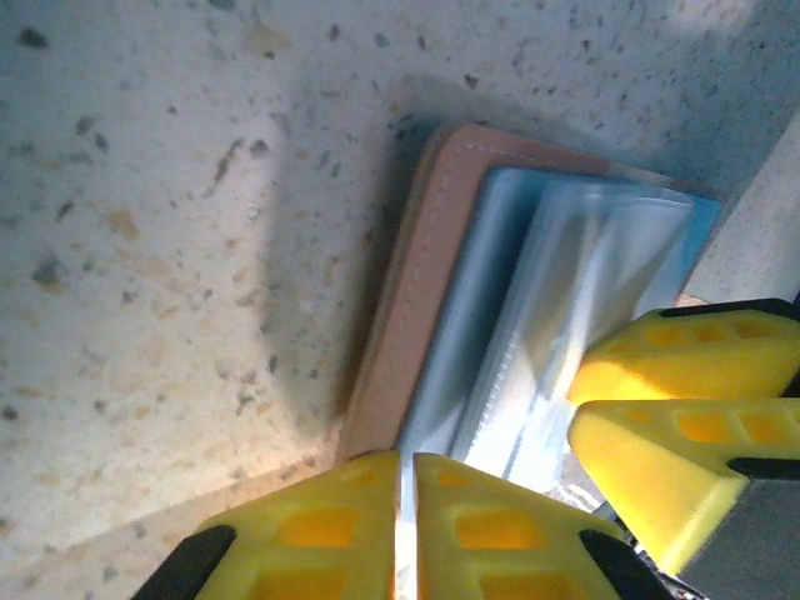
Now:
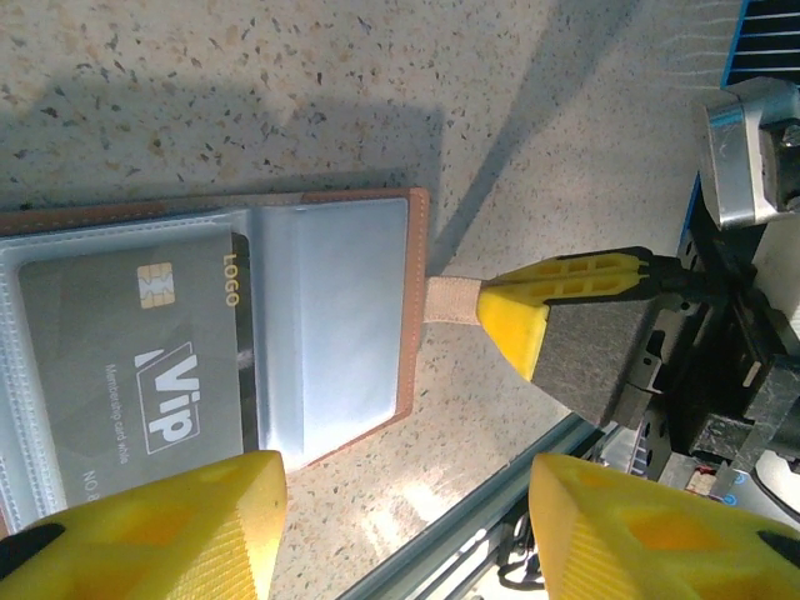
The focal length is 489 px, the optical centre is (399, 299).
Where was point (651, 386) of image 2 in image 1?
moved
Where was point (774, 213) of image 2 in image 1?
moved
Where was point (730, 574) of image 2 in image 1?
on the gripper
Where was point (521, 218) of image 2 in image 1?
[756, 224]
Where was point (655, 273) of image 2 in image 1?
moved
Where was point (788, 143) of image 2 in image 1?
moved
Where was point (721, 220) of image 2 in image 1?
moved
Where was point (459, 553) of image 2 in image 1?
hidden
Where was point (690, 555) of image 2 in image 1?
on the gripper
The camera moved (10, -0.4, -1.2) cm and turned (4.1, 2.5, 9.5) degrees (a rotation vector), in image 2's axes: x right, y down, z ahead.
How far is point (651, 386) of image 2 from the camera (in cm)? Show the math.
Match in image 1: it moved, so can't triangulate
Depth by eye ~ 17.9 cm
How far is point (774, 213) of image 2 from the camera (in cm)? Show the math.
Match in image 1: it moved, so can't triangulate
Depth by eye ~ 15.1 cm
